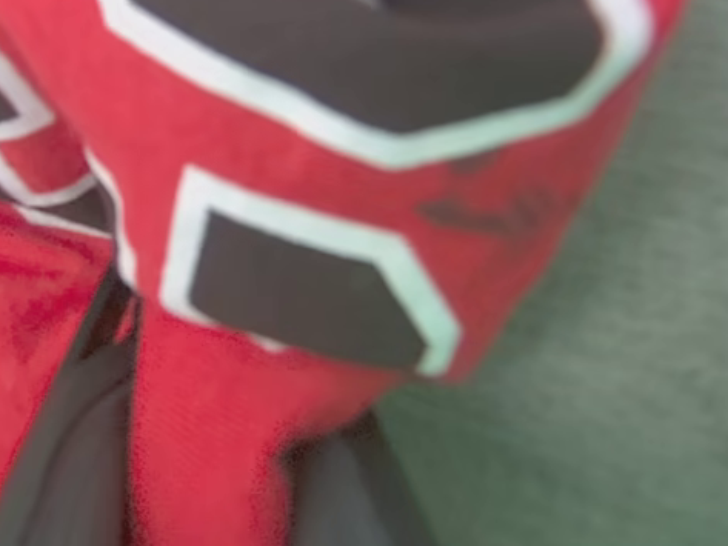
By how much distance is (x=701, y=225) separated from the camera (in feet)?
0.332

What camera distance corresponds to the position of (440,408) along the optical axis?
113 millimetres

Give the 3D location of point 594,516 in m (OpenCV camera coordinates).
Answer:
(0.029, 0.031, 0.107)

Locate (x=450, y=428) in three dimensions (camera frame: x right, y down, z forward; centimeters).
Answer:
(1.1, 2.1, 11.2)

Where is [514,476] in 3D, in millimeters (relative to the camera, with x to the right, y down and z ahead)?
(19, 27, 110)

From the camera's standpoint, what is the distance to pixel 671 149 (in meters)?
0.102

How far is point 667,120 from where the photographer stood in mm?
101

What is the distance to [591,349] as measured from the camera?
10.6cm

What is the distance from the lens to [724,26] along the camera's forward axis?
0.325 feet

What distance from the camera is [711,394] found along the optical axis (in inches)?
4.02

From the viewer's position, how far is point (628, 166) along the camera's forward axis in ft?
0.338

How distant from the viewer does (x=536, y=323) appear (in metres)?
0.108
